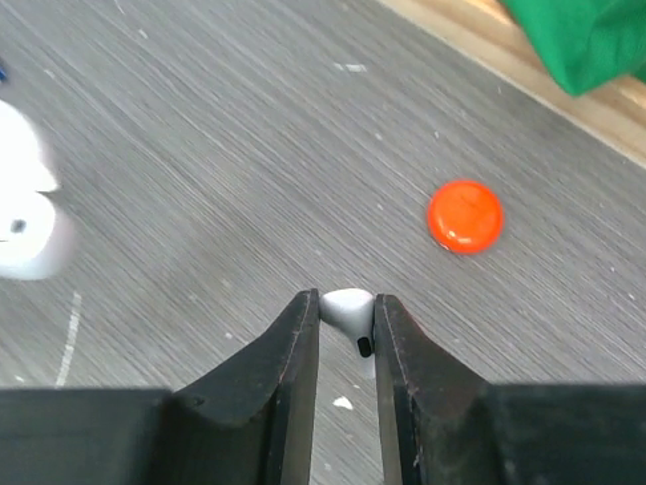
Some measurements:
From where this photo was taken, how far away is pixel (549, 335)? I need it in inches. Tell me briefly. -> Pixel (549, 335) has a depth from the camera of 12.9 inches.
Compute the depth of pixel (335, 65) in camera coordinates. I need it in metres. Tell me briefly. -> The camera is separated from pixel (335, 65) by 0.390 metres.
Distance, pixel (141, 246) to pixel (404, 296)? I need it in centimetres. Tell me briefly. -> The straight-line distance between pixel (141, 246) and pixel (404, 296) is 17.6 centimetres.
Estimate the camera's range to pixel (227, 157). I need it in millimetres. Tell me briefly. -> The distance between the lens and pixel (227, 157) is 369 millimetres.
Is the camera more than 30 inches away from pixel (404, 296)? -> no
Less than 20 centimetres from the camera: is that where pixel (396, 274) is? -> no
